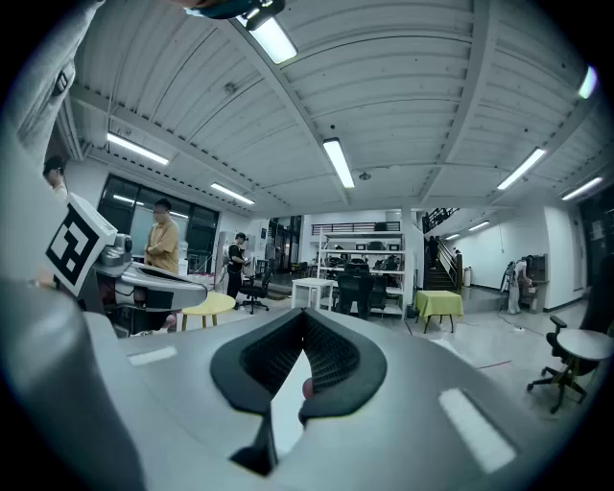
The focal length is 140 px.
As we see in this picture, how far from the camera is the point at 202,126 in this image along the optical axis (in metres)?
1.501

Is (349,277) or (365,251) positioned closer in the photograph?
(349,277)

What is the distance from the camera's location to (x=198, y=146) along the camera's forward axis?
6.210 feet

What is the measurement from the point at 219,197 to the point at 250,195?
120.5cm

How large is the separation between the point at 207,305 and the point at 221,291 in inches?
127.40

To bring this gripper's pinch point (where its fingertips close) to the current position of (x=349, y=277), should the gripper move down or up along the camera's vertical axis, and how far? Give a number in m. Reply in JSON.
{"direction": "down", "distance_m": 0.446}

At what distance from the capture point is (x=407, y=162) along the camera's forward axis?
2.034 metres

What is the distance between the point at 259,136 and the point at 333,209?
2.755 metres

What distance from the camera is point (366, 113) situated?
1.331 metres

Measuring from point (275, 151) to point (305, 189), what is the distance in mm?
1403

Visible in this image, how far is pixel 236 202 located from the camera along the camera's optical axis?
14.711 feet

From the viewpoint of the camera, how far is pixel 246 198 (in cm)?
337.5

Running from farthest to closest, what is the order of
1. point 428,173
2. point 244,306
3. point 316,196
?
point 316,196
point 244,306
point 428,173

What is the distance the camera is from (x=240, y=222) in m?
4.944

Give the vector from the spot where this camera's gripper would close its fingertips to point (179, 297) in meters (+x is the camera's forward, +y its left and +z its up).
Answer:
(0.024, 0.140, -0.015)

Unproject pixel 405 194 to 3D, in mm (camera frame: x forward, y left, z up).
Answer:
(3083, -2432, 1110)

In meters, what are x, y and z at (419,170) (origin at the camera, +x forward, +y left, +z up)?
(2.134, -2.098, 1.280)

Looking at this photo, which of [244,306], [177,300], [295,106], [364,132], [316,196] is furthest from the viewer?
[316,196]

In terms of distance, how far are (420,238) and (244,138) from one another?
5586 millimetres

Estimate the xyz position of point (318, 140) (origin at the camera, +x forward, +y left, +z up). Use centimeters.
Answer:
(173.0, -17.0, 133.0)

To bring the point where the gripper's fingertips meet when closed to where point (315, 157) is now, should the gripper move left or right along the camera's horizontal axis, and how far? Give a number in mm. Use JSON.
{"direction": "right", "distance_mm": 157}

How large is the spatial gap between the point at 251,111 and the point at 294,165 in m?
1.256

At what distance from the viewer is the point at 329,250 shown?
3.323 m

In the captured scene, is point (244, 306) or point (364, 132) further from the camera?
point (244, 306)

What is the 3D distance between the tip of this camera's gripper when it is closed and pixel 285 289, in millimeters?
4645

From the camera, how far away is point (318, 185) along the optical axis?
3227 mm
